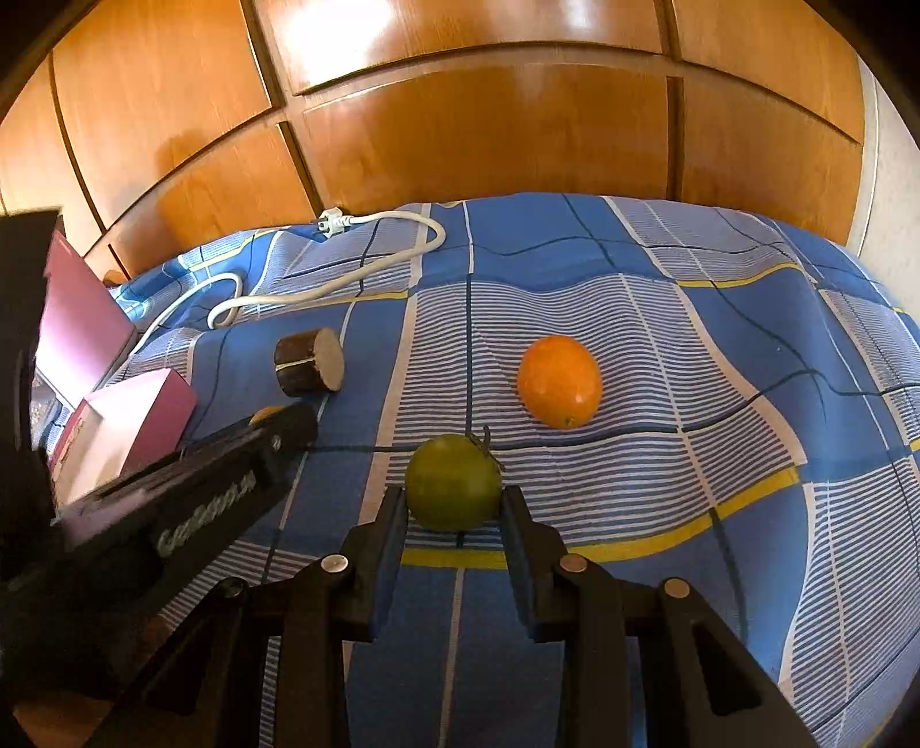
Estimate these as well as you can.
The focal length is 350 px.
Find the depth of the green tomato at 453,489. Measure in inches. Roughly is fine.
Estimated at 4 inches.
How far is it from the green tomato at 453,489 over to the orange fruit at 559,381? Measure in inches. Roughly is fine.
Approximately 2 inches.
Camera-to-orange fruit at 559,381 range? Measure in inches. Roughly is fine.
Roughly 5 inches from the viewpoint.
